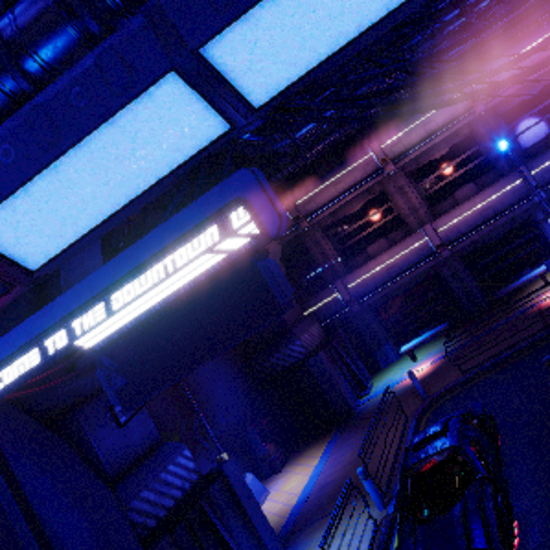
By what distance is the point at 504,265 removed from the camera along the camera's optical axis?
88.5 ft

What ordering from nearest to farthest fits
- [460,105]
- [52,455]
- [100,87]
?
1. [100,87]
2. [52,455]
3. [460,105]

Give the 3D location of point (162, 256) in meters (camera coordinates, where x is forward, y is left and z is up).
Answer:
(7.26, 1.31, 0.27)

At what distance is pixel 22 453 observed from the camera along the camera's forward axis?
12.8m

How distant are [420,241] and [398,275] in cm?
202

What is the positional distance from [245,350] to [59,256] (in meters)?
18.6

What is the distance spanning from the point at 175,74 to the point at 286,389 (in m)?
19.2

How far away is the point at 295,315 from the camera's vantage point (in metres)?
27.6

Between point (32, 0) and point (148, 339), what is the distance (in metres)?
5.76

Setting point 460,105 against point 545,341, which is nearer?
point 545,341

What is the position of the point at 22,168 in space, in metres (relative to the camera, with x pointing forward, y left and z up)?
(9.38, 3.87, 1.72)

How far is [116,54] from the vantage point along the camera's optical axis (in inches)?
335

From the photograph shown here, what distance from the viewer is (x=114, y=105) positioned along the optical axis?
8660mm

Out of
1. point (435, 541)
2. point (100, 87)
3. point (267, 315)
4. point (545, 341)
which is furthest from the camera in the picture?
point (545, 341)

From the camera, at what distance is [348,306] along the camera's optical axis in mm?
28672

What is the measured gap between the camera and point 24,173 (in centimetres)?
939

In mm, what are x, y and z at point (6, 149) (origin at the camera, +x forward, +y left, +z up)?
(9428, 4155, 2018)

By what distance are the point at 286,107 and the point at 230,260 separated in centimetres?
324

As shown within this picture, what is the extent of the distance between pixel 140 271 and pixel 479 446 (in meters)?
8.11

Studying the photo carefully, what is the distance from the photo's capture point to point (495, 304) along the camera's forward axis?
26.8m

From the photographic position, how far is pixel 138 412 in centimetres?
1643

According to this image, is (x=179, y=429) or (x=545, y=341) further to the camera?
(x=179, y=429)

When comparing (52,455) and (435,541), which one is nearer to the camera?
(435,541)
